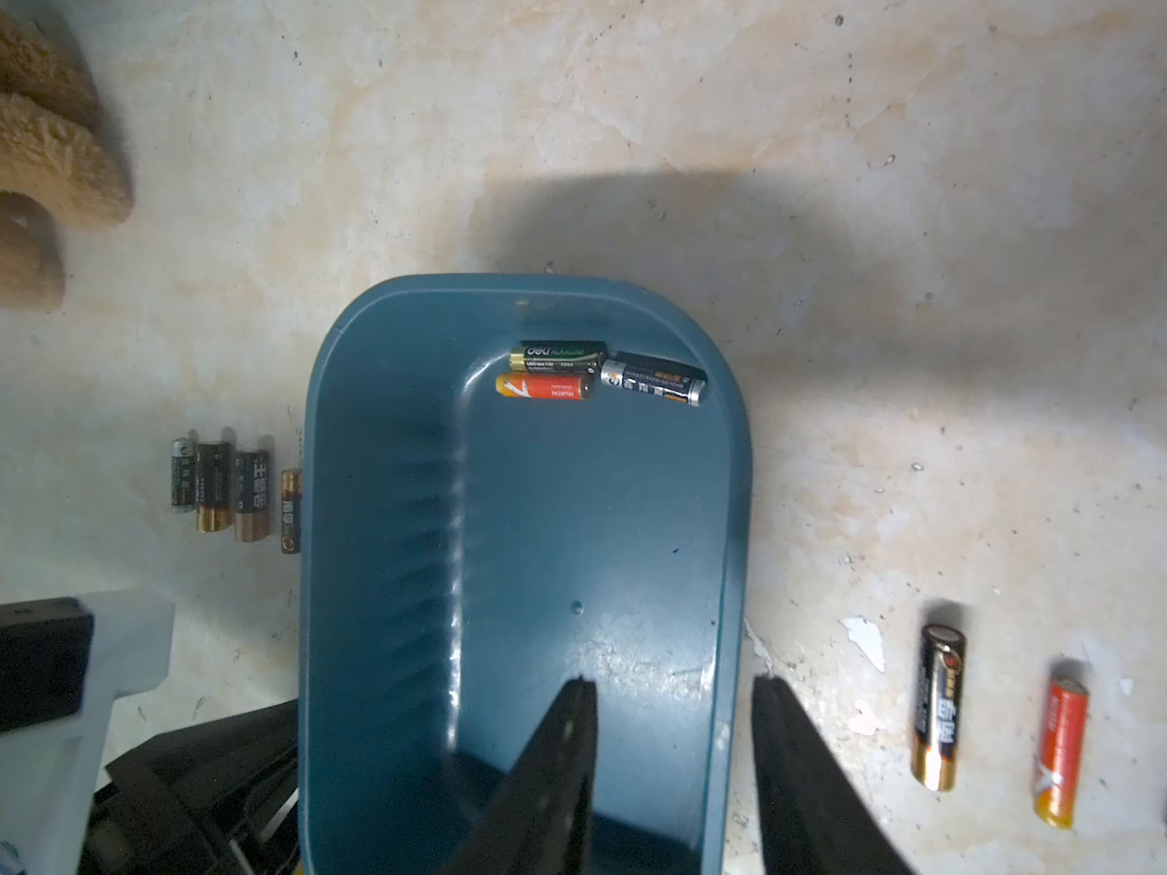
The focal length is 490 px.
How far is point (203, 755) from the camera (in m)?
0.20
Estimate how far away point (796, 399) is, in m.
0.19
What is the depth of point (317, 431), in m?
0.17
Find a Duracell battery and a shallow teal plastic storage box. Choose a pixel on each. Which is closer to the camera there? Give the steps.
Duracell battery: at (251, 463), depth ≈ 27.5 cm
Shallow teal plastic storage box: at (528, 539), depth ≈ 22.2 cm
Compare the depths: 22.2 < 27.5
Closer: shallow teal plastic storage box
